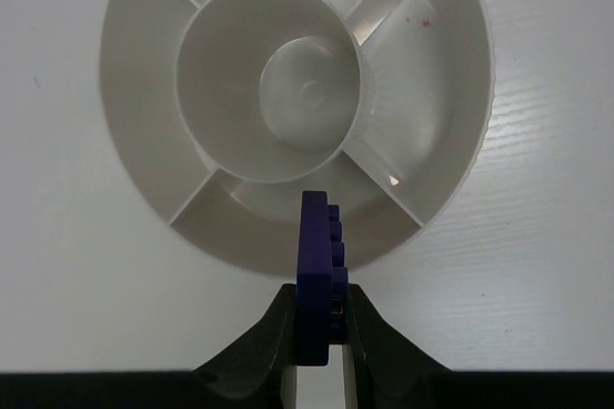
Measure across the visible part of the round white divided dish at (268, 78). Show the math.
Actual size ~ 14.7 cm
Edge pixels: (107, 115), (487, 115)
Apparent size = 487 - 107 = 380 px
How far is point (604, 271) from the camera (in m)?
0.252
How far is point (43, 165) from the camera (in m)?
0.282
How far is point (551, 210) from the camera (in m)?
0.247
